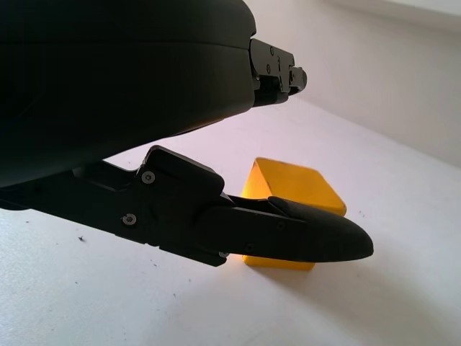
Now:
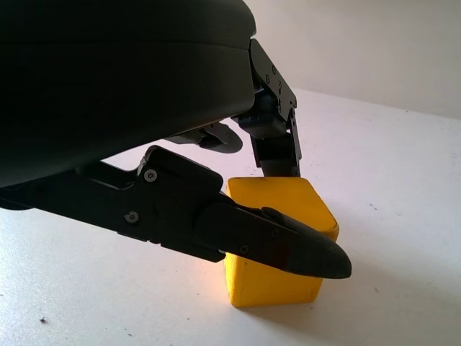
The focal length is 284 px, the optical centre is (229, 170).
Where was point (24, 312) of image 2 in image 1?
[64, 230]
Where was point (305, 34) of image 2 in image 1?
[324, 55]
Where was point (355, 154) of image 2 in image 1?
[351, 169]
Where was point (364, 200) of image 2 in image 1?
[355, 206]
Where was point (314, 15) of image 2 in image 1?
[336, 39]
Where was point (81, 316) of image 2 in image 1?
[113, 243]
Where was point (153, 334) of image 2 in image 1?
[175, 268]
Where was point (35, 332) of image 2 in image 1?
[75, 246]
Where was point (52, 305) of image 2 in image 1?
[88, 230]
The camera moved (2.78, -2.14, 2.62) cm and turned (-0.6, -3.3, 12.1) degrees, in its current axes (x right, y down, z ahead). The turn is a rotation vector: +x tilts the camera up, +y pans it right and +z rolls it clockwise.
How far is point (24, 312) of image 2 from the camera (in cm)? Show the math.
In image 1: (64, 230)
Lens distortion: small
Corrected for the turn = (64, 230) rotated by (0.6, 3.3, -12.1) degrees = (101, 256)
Disparity in x = 101 - 24 = 77 px
Pixels from centre = 101 - 229 = -128 px
Depth = (focal length * move right - pixels from centre * move ahead) / disparity = (284 * 2.78 - (-128) * 2.62) / 77 = (789.52 - (-335.36)) / 77 = 1124.88 / 77 = 14.6 cm
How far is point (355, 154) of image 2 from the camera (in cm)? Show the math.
In image 1: (351, 169)
Lens distortion: small
Corrected for the turn = (351, 169) rotated by (0.6, 3.3, -12.1) degrees = (367, 138)
Disparity in y = 138 - 154 = -16 px
Pixels from centre = 138 - 170 = -32 px
Depth = (focal length * move down - pixels from centre * move ahead) / disparity = (284 * (-2.14) - (-32) * 2.62) / (-16) = (-607.76 - (-83.84)) / (-16) = -523.92 / (-16) = 32.7 cm
